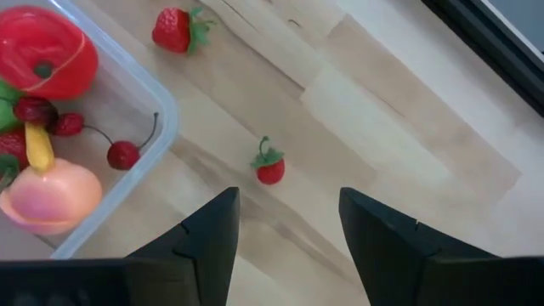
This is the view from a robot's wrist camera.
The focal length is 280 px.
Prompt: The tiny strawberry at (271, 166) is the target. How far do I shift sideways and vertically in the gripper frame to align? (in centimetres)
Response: Left by 1.1 cm, down by 3.5 cm.

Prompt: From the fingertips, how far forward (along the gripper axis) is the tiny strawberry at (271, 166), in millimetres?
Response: About 113 mm.

